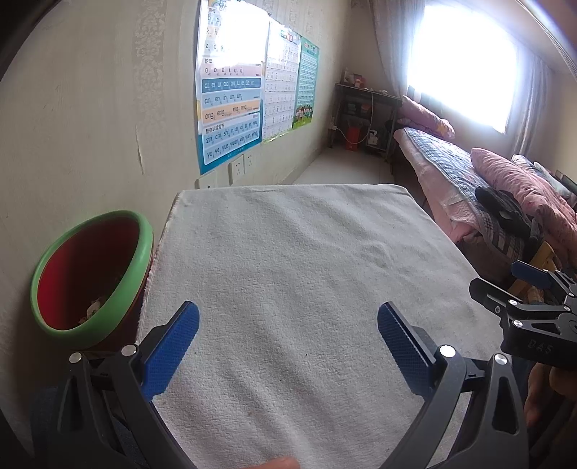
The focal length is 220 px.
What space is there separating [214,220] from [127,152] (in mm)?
260

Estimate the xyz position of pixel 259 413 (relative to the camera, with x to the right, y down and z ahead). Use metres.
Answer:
(-0.027, 0.151, 0.154)

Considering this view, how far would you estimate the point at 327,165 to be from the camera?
1.805m

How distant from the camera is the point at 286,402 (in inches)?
6.52

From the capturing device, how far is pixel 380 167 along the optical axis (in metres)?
1.920

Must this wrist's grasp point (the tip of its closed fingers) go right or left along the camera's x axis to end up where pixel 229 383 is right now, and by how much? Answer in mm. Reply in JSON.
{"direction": "left", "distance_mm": 56}

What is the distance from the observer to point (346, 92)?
196.7cm

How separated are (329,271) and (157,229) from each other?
0.457 meters

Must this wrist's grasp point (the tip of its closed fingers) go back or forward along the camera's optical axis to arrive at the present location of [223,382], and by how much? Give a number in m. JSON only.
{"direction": "forward", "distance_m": 0.042}

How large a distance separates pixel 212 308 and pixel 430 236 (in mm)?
407

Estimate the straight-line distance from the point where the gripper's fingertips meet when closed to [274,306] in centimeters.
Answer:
12.3

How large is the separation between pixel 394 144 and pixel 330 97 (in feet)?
2.704

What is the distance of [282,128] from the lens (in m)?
1.054

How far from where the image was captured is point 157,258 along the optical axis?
273 mm

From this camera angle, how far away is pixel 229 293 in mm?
252

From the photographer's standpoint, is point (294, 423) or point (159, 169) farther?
point (159, 169)

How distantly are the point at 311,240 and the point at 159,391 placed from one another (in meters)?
0.297

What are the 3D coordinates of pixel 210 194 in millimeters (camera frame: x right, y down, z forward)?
(-157, -98, 416)

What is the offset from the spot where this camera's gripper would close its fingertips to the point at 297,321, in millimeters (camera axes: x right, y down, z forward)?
(9, 51, 104)

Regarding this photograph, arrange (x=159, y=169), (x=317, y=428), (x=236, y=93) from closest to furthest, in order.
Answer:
(x=317, y=428), (x=159, y=169), (x=236, y=93)

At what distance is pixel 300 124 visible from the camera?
127.8 cm

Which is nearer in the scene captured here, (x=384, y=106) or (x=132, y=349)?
(x=132, y=349)

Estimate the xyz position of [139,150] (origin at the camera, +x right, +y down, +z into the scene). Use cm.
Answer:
(-32.6, -20.1, 36.9)

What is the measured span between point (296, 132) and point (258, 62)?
2.143 ft

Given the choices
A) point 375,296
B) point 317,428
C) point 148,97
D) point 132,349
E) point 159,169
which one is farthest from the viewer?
point 159,169

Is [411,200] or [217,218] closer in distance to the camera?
[217,218]

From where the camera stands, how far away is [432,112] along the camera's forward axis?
5.831ft
